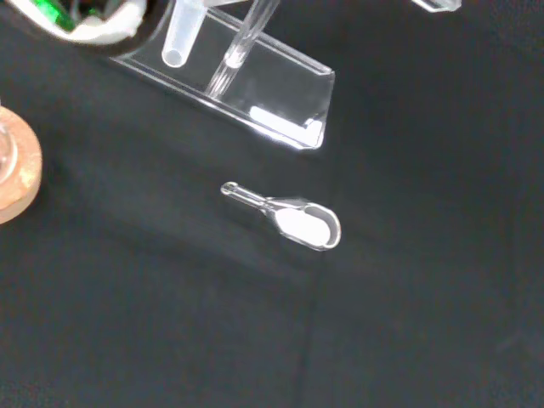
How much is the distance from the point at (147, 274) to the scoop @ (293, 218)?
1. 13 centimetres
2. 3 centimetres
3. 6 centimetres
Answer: 1
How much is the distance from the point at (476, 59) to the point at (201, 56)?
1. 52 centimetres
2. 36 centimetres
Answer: 2
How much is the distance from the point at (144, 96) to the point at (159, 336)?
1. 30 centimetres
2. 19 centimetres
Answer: 2
